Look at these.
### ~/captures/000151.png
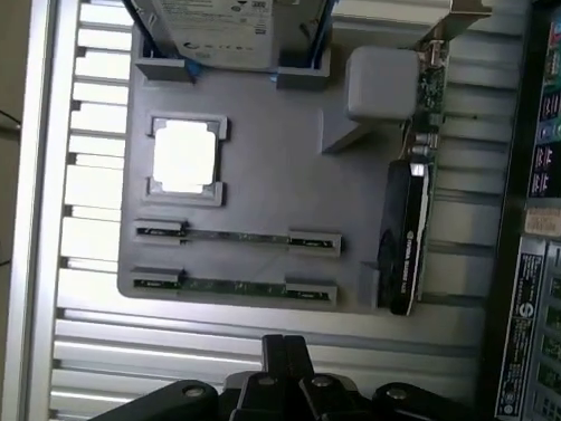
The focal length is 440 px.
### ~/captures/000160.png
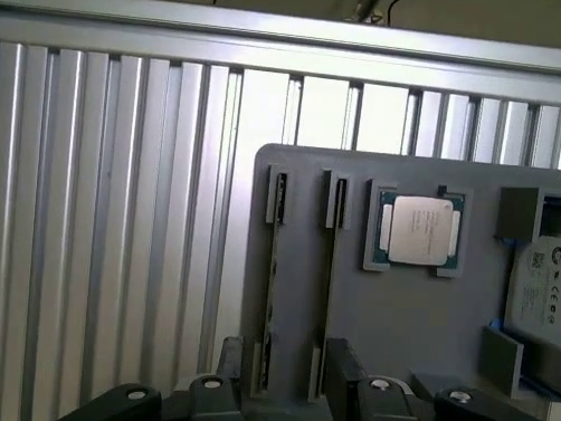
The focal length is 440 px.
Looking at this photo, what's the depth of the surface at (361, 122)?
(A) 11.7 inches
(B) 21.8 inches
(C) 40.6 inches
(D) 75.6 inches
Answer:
A
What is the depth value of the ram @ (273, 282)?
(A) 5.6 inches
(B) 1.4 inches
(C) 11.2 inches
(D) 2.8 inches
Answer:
C
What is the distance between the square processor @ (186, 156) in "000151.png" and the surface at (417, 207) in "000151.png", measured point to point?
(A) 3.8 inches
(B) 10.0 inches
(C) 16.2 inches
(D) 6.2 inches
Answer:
D
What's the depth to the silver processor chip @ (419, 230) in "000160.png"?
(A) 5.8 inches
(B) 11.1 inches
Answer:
B
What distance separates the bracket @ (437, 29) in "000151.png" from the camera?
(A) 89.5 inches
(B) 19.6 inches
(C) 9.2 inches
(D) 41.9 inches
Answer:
C
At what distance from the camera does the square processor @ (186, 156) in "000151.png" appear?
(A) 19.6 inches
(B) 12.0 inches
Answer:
B
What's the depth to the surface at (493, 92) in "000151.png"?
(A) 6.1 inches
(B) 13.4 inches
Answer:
B
